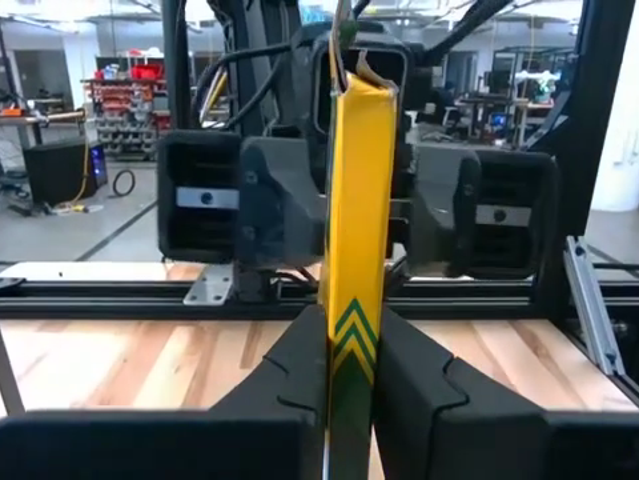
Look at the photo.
1. How far back from the lens is the spot at <5, 195>?
A) 769.6cm B) 395.1cm
B) 395.1cm
2. How far back from the lens is the spot at <88, 24>?
A) 121.5cm B) 763.4cm C) 224.2cm D) 413.7cm
D) 413.7cm
3. How far back from the lens is the spot at <384, 362>?
A) 5.7cm B) 3.9cm C) 8.2cm
C) 8.2cm
4. How far back from the lens is the spot at <422, 344>?
A) 13.4cm B) 8.1cm C) 22.1cm
B) 8.1cm
5. How far back from the lens is the spot at <525, 294>?
A) 27.2cm B) 55.3cm C) 13.4cm D) 6.6cm
B) 55.3cm
6. How far back from the lens is the spot at <113, 231>?
A) 461.5cm B) 320.1cm C) 959.7cm D) 665.5cm
B) 320.1cm
